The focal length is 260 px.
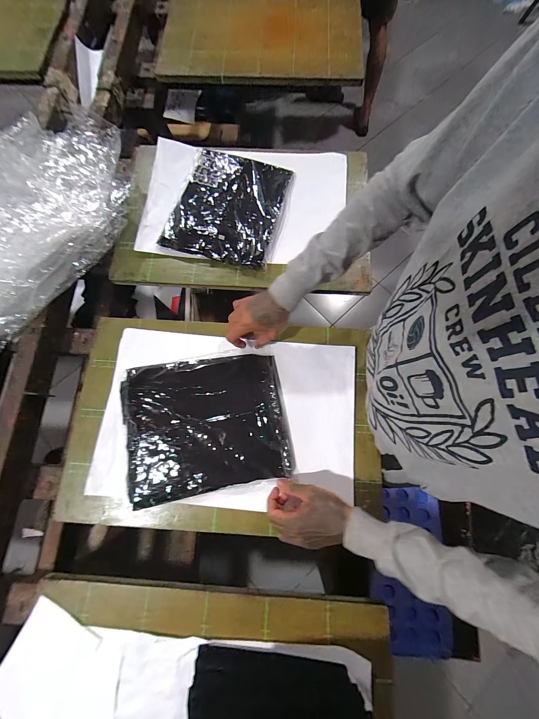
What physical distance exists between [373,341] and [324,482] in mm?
271

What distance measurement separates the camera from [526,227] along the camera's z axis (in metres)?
0.183

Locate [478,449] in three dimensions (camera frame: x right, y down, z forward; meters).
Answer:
(0.196, 0.084, 0.243)

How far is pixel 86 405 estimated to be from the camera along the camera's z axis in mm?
521

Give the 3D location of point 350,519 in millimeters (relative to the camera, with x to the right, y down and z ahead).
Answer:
(120, 237, 387)

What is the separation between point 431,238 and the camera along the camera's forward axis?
1.010 feet

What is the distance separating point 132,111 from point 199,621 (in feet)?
3.969

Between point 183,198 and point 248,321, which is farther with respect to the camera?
point 183,198

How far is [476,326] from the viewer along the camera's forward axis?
219 mm

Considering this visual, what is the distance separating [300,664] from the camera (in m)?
0.403

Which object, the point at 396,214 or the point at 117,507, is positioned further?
the point at 117,507

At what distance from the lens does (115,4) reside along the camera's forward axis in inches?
32.32

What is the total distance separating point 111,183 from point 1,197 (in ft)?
0.693

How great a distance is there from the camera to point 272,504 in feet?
1.418

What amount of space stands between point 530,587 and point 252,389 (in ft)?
1.422

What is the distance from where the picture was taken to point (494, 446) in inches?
8.91

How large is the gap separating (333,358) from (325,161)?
511 millimetres

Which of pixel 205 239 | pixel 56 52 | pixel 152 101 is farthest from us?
pixel 152 101

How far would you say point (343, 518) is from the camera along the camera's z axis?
389 mm

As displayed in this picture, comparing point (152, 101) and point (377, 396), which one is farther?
point (152, 101)

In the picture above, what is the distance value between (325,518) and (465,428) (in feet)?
0.795

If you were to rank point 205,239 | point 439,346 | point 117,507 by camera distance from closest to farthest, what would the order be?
point 439,346
point 117,507
point 205,239

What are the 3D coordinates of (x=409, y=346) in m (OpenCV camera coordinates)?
(0.171, -0.016, 0.319)
